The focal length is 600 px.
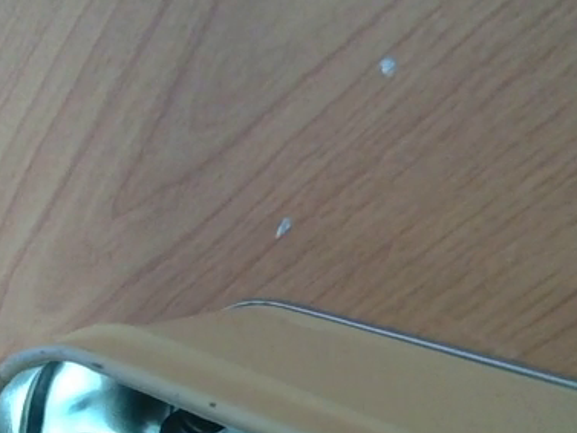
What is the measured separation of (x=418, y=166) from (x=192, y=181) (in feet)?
0.158

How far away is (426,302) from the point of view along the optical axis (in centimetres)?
10.9

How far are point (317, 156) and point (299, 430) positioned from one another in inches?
2.58

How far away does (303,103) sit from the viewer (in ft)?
0.395

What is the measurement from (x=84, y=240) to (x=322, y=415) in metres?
0.094

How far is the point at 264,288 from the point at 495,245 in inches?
1.74

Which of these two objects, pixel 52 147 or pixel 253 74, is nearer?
pixel 253 74

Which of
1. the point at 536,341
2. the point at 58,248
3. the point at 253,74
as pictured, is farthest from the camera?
the point at 58,248

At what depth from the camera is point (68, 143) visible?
0.147m

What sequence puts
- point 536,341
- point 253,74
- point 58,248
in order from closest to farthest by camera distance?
1. point 536,341
2. point 253,74
3. point 58,248

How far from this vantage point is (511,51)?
105 mm

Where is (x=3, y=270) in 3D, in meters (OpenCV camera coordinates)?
(-0.078, 0.015, 0.155)

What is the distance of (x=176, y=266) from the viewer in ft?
0.431

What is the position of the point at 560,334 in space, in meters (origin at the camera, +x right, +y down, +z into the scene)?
(0.043, 0.019, 0.100)

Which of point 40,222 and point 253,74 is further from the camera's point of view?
point 40,222

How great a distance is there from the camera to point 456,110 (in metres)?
0.108

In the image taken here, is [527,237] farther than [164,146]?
No

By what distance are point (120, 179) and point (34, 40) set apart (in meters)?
0.048

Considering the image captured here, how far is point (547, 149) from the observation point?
102 mm

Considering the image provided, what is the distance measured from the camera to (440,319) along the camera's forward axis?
0.108 meters

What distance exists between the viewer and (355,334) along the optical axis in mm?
108

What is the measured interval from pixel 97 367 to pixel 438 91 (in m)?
0.075

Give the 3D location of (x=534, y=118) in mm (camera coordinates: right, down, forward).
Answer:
(39, -16, 103)
